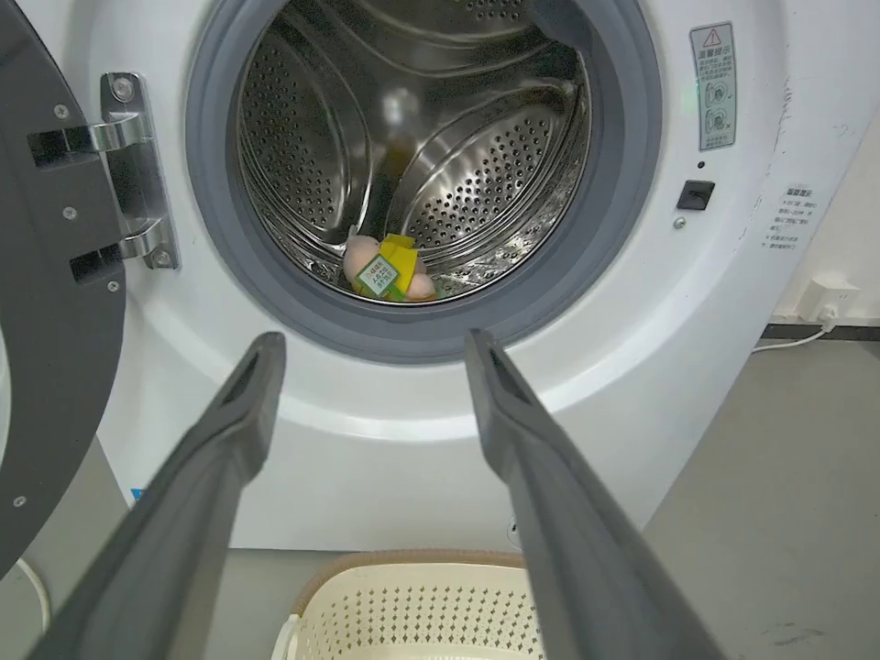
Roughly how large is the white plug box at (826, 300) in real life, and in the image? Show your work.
Actual span ~ 11.2 cm
Opposite edges: (814, 323), (840, 277)
Span in pixels = sqrt((840 - 814)**2 + (323 - 277)**2) = 53 px
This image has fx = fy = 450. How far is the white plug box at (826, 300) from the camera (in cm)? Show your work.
Depth = focal length * actual span / span in pixels = 450 * 11.2 / 53 = 95.1 cm
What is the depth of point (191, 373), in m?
0.400
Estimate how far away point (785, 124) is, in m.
0.282
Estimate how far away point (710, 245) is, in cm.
34.5
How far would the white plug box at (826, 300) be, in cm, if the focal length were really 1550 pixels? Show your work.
Depth = focal length * actual span / span in pixels = 1550 * 11.2 / 53 = 327.5 cm
